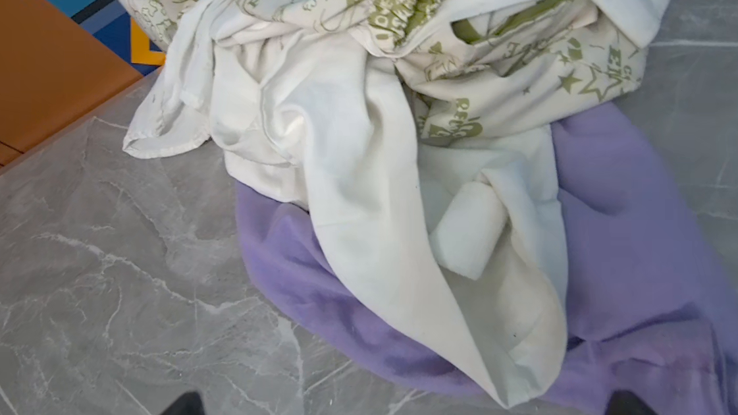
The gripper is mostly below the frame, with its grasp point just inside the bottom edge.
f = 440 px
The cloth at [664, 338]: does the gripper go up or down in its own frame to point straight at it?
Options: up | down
down
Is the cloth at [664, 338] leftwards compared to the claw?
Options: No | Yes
No
